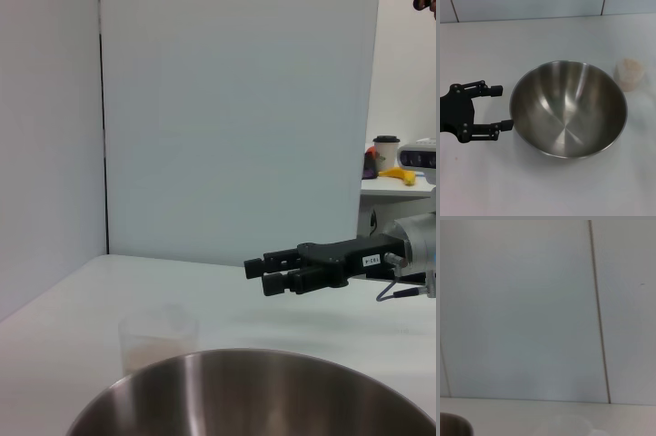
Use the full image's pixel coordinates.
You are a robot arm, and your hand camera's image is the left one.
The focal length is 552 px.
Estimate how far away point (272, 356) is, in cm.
42.7
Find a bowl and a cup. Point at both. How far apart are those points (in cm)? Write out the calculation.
Bowl: at (265, 390), depth ≈ 42.6 cm
Cup: at (156, 340), depth ≈ 47.2 cm
Offset across the image ≈ 9.3 cm
Depth offset = 47.2 - 42.6 = 4.6 cm
Distance = √(offset across the image² + depth offset²) = √(9.3² + 4.6²) = 10.4 cm
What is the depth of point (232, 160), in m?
0.853
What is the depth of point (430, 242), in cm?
52.1
